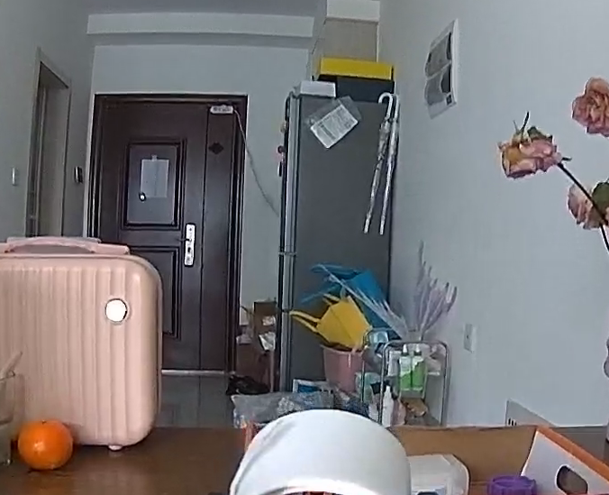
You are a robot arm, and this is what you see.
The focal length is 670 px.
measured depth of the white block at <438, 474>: 2.1 ft
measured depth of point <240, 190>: 16.6 ft
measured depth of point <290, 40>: 15.9 ft
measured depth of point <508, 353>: 6.2 ft
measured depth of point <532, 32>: 5.8 ft
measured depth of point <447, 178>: 8.4 ft
